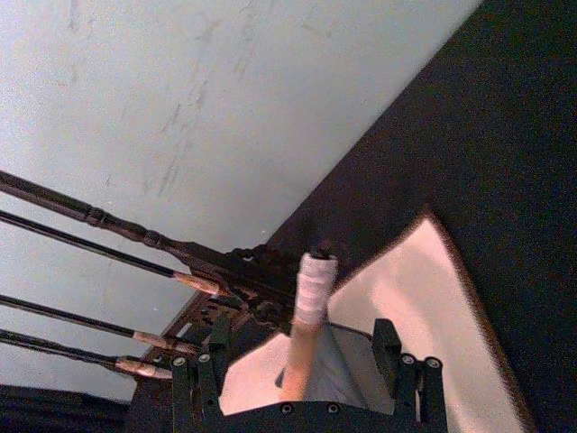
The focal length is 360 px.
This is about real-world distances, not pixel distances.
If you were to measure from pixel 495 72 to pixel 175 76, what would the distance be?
27.4cm

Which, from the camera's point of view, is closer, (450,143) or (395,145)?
(450,143)

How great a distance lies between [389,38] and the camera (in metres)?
0.319

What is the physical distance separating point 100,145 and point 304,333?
0.339m

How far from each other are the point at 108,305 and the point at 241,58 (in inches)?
20.47

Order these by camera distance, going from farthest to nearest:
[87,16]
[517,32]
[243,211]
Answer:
[243,211] > [87,16] > [517,32]

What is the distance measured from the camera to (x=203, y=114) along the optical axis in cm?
37.0

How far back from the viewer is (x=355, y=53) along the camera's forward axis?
329 mm

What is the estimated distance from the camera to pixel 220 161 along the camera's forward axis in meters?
0.413

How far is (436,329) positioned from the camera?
214 millimetres

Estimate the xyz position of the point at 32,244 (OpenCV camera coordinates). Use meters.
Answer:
(-0.373, 0.040, 0.516)

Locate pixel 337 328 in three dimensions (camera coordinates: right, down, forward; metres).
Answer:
(0.034, 0.076, 0.239)

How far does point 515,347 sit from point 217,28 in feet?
1.051

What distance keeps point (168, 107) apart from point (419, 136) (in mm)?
248

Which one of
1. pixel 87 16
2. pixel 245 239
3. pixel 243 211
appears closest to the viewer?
pixel 87 16

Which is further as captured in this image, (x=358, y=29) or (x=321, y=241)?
(x=321, y=241)

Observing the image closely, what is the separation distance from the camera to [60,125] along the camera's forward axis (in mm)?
377

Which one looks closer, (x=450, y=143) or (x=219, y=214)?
(x=450, y=143)

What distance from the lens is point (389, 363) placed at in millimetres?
143

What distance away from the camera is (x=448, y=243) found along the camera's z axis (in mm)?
227

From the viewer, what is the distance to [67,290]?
605mm

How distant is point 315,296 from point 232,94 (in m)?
0.259

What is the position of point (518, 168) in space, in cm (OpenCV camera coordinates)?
(13.8, -2.9, 20.9)
